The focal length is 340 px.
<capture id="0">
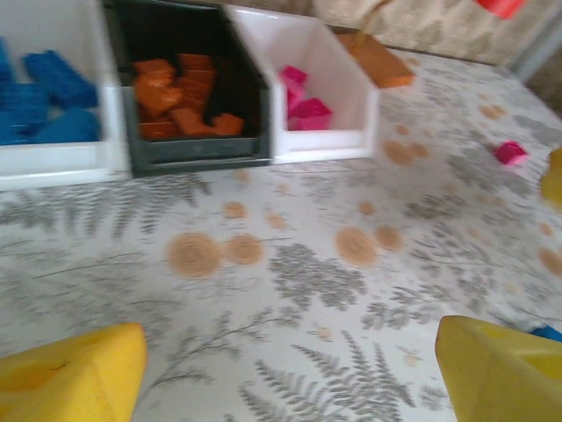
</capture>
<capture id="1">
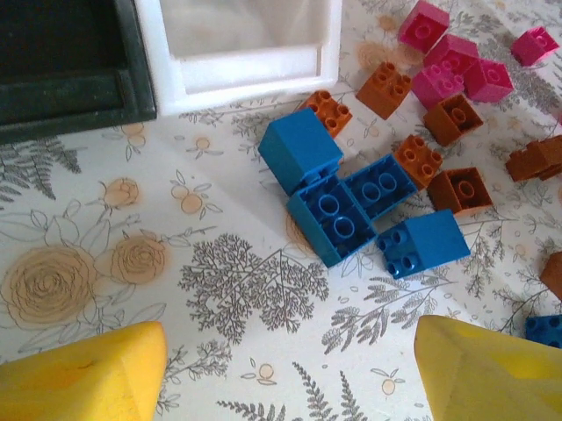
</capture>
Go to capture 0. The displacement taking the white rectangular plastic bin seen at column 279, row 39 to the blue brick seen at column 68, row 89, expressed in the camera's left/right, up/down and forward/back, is 0.183 meters to the left, 0.095 meters down and 0.103 meters back.
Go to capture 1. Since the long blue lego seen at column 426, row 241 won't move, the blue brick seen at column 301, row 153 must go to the right in the image to meet it.
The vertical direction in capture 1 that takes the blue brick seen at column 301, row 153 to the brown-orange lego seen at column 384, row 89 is up.
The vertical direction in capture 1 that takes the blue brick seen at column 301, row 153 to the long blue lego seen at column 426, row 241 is down.
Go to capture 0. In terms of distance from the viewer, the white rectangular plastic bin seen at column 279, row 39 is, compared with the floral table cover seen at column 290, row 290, farther.
